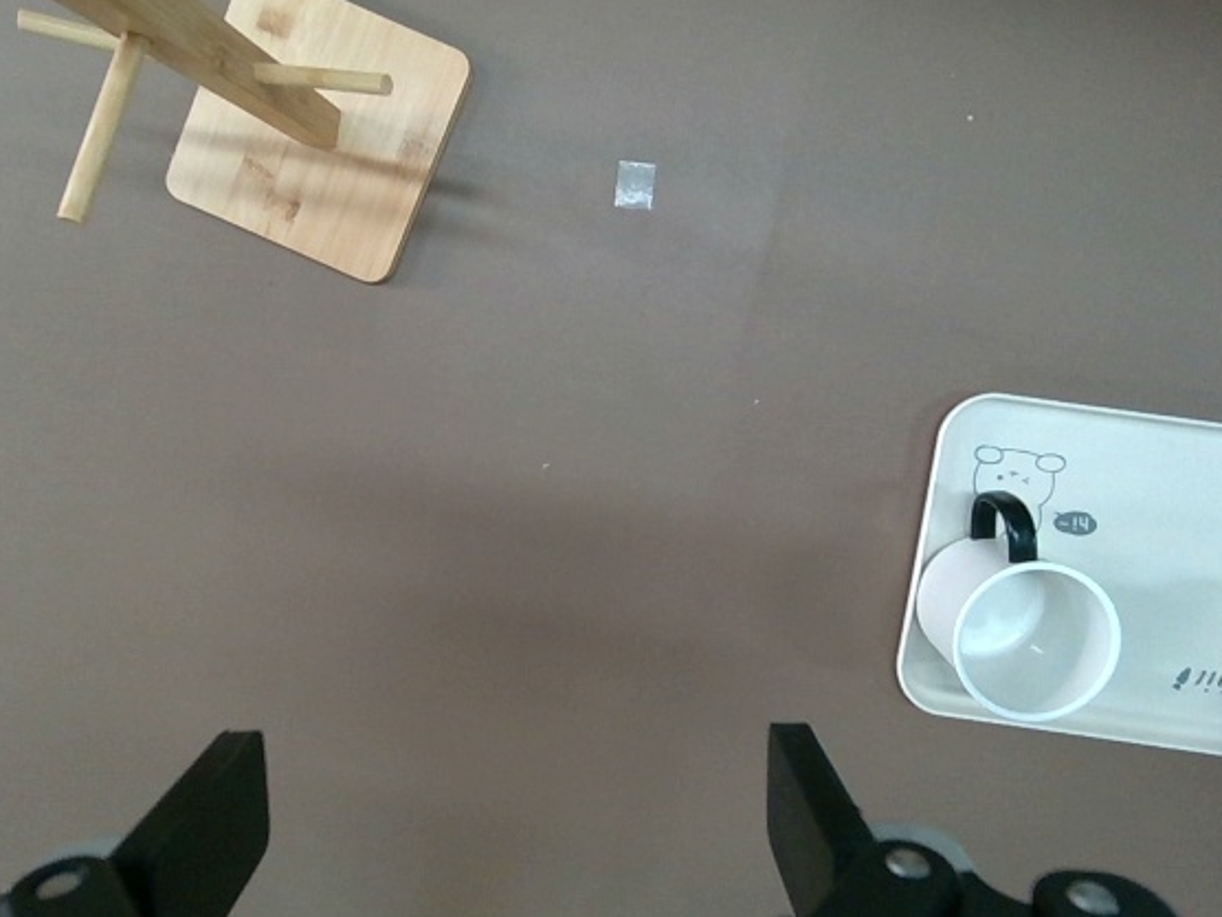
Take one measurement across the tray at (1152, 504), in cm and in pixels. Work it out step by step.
Actual size ≈ 21.9 cm
Opposite edges: (1081, 734), (1124, 411)
Size in the image = √((1124 − 1081)² + (734 − 411)²) = 326 px
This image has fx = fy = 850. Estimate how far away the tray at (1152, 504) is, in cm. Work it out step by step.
Depth = focal length × actual size / size in the image = 850 × 21.9 / 326 = 57.1 cm
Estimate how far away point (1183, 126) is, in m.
0.529
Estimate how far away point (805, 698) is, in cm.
57.8
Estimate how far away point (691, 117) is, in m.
0.544
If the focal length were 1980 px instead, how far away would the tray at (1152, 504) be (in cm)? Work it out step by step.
Depth = focal length × actual size / size in the image = 1980 × 21.9 / 326 = 133.0 cm
